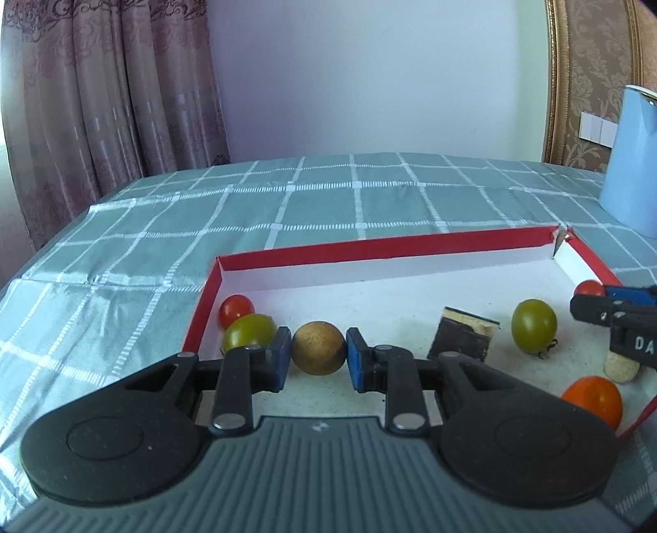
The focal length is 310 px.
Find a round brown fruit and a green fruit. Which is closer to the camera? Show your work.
Round brown fruit: at (318, 347), depth ≈ 13.7 cm
Green fruit: at (249, 330), depth ≈ 17.3 cm
Comparison: 13.7 < 17.3
Closer: round brown fruit
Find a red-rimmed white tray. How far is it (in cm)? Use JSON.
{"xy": [370, 248], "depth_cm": 23.9}
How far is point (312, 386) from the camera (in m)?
0.172
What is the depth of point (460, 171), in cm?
47.4
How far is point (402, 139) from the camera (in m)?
1.026
